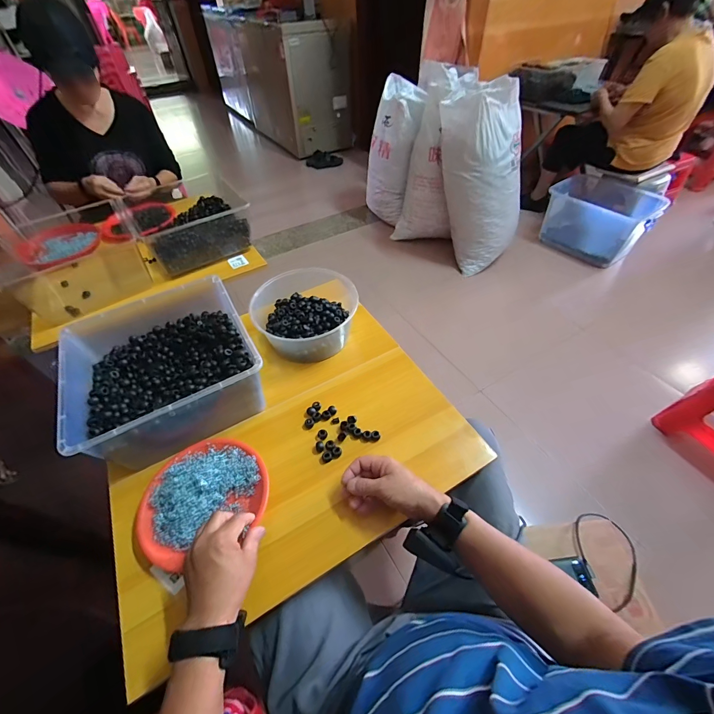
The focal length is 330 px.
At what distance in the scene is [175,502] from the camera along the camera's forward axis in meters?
0.51

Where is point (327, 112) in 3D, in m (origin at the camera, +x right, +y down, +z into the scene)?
(-0.207, -1.707, 2.334)

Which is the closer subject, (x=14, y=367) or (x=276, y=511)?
(x=276, y=511)

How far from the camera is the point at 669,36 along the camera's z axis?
1132 millimetres

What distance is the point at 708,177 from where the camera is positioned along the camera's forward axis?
5.193 feet

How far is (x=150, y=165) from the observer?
1233 mm

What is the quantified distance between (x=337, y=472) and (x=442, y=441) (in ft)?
0.62

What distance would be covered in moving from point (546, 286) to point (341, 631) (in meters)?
1.46

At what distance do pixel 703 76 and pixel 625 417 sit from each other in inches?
47.38

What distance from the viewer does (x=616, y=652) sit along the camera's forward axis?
0.32 metres

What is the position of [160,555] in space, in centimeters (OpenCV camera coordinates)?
(-28.4, 28.7, 48.2)

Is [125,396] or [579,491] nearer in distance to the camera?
[125,396]

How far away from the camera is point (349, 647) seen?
0.46 meters

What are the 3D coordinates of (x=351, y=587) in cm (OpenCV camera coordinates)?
(-0.8, 38.7, 55.9)

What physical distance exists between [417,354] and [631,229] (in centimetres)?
101.7

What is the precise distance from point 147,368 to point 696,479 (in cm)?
143.7

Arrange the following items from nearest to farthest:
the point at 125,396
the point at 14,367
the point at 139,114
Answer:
the point at 125,396, the point at 14,367, the point at 139,114

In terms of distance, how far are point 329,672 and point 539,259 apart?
165.5 centimetres

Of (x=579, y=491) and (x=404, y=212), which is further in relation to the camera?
(x=404, y=212)

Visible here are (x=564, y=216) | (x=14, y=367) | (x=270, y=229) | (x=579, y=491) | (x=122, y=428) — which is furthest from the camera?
(x=270, y=229)

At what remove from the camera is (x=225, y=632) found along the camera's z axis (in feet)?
1.22

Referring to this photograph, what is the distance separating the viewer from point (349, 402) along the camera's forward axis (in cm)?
64.0

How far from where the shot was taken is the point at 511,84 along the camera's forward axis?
45.80 inches
